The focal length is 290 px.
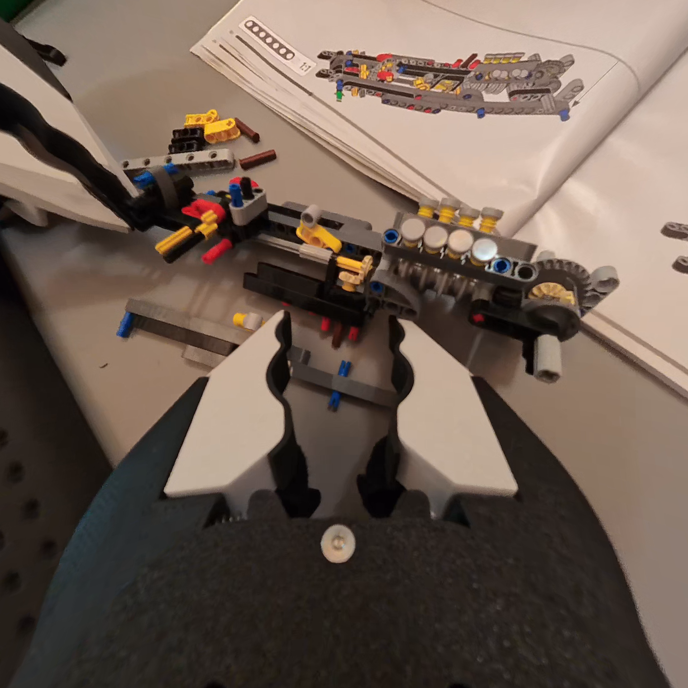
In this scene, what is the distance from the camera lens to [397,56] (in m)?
0.180

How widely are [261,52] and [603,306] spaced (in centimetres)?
26.9

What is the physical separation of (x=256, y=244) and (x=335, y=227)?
0.055 metres

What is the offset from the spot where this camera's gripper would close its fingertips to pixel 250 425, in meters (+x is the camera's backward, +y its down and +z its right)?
(0.076, 0.037, -0.024)

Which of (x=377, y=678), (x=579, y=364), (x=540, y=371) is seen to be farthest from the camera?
(x=579, y=364)

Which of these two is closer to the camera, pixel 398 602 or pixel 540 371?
pixel 398 602

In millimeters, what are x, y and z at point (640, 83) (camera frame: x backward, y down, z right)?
(-138, -125, 142)

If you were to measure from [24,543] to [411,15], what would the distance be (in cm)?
36.8

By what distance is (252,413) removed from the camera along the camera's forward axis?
7.9 cm

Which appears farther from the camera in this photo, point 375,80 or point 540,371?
point 375,80

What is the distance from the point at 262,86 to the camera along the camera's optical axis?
19.8 centimetres

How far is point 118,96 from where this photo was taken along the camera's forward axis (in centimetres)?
21.9

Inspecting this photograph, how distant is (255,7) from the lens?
21.3 centimetres

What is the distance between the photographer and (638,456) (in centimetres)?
12.5

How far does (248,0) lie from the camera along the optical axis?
8.48 inches

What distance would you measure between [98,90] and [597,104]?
33.4cm

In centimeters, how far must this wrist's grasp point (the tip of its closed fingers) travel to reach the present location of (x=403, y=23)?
19.7

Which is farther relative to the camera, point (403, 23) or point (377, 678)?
point (403, 23)

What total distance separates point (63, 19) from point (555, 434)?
0.478m

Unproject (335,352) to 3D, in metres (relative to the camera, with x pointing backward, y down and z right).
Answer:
(-0.155, 0.005, -0.005)

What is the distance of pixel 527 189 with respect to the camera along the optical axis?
14.0 cm

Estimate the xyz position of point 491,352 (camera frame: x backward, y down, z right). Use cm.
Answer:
(-14.3, 0.4, 7.3)

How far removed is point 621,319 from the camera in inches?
5.24

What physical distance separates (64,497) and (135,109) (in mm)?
260

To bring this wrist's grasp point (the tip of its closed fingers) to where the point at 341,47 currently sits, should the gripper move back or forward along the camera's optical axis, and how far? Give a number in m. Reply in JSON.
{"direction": "forward", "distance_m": 0.039}

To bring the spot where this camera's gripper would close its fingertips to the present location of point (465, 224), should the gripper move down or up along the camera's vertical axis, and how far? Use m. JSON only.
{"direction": "up", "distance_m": 0.030}

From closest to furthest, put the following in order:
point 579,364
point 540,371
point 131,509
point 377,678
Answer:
point 377,678
point 131,509
point 540,371
point 579,364
